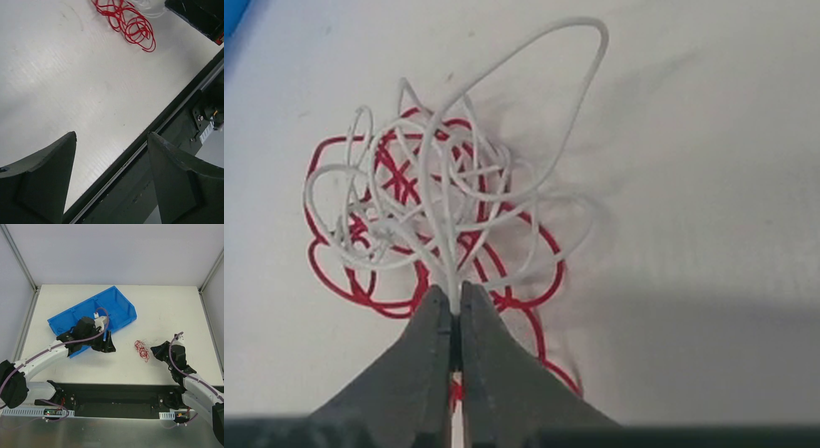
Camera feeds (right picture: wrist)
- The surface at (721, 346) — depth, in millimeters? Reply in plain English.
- The surface at (721, 346) is at a depth of 171 mm.
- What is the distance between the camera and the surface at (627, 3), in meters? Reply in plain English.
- From the viewpoint of this photo, the surface at (627, 3) is 0.192 m away.
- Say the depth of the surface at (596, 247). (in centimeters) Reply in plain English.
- In camera coordinates, the surface at (596, 247) has a depth of 19.4 cm.
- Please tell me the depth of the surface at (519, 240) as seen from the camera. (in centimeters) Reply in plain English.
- The distance from the camera to the surface at (519, 240) is 20.8 cm.
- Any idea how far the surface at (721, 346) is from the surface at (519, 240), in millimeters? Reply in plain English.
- As the crow flies, the surface at (721, 346) to the surface at (519, 240) is 69 mm.
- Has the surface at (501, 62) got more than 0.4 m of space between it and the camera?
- no
